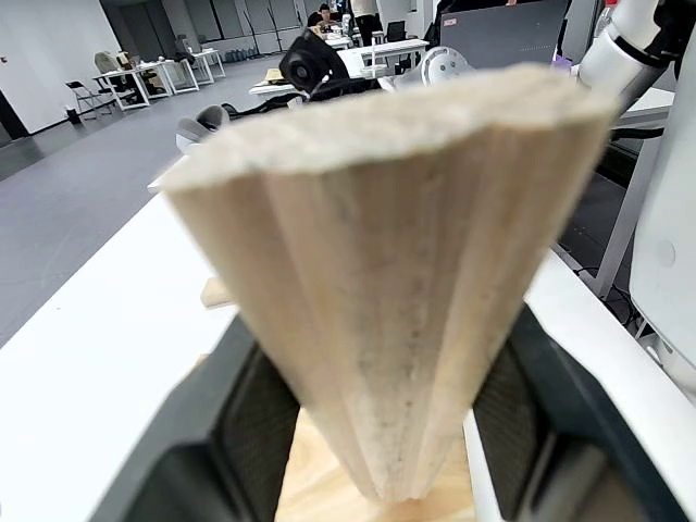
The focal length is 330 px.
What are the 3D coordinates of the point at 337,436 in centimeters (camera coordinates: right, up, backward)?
(-0.7, -4.0, -8.2)

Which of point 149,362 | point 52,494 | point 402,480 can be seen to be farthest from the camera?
point 149,362

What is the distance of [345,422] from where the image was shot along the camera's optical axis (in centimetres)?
7.5

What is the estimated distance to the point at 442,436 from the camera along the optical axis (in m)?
0.084

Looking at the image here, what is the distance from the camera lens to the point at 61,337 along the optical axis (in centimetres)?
38.9

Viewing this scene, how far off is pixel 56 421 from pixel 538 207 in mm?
429

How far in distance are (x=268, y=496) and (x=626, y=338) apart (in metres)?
0.362

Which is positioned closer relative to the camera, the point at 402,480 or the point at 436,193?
the point at 436,193

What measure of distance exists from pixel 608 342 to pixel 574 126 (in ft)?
1.132

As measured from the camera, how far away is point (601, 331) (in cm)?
31.8

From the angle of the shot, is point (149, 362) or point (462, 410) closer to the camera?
point (462, 410)

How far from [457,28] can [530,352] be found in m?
1.088

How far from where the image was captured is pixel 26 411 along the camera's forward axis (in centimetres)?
31.3

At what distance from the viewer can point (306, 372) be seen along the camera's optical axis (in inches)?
2.54

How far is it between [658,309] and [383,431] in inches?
12.51

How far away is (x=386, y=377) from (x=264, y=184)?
4.1 centimetres

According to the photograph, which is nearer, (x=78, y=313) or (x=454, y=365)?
(x=454, y=365)

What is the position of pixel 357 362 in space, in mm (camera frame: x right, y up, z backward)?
(-2, -16, -60)

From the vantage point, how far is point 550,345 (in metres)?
0.061

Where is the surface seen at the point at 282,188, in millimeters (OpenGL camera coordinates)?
(-11, 12, -42)

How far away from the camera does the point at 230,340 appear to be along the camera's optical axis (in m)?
0.064

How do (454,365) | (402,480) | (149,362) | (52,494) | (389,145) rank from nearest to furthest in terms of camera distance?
(389,145)
(454,365)
(402,480)
(52,494)
(149,362)

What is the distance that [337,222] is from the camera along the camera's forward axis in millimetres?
45
